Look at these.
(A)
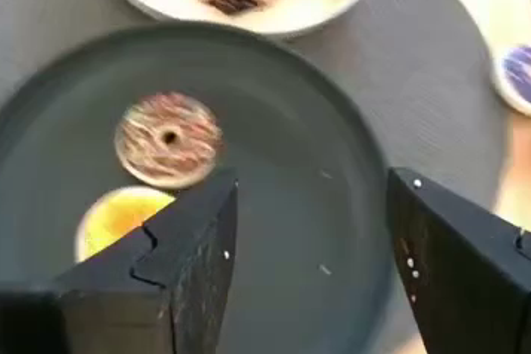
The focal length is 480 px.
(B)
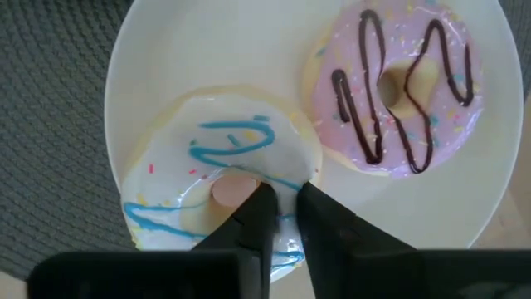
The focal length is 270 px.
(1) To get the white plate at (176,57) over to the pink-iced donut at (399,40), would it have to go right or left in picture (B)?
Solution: right
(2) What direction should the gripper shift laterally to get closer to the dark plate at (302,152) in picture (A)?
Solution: right
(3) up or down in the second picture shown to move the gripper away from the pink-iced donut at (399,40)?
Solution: down
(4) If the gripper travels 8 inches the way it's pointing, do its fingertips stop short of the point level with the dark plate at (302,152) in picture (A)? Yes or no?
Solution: no
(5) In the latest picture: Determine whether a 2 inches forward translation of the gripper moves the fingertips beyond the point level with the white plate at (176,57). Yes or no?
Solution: yes
